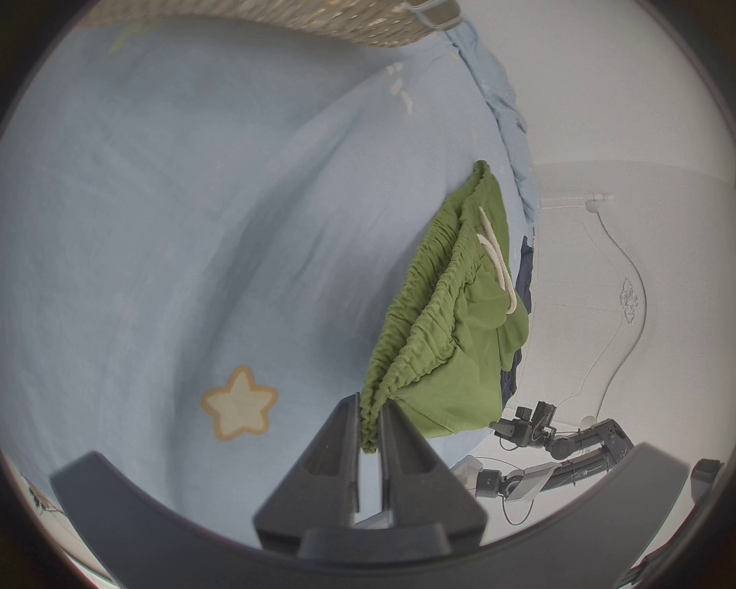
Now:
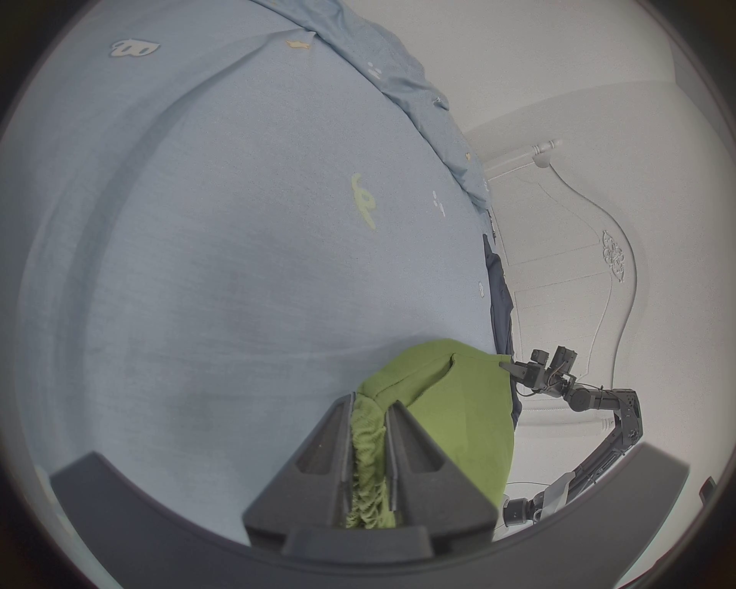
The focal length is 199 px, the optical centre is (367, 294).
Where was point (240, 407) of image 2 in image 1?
[444, 135]
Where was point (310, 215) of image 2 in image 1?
[461, 120]
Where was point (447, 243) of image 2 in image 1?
[502, 194]
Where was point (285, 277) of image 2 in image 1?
[456, 126]
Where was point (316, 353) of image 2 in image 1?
[459, 150]
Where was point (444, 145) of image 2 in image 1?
[515, 152]
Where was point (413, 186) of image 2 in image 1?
[492, 152]
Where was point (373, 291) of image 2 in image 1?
[474, 160]
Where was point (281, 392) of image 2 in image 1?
[451, 145]
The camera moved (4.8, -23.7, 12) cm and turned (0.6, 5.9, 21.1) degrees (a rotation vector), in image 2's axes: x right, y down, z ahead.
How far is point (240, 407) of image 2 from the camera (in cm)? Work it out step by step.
Same point in image 1: (444, 135)
Lens distortion: too large to triangulate
Depth by eye ≈ 6.4 cm
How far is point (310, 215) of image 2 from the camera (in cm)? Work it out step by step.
Same point in image 1: (461, 120)
Lens distortion: too large to triangulate
Depth by eye ≈ 10.8 cm
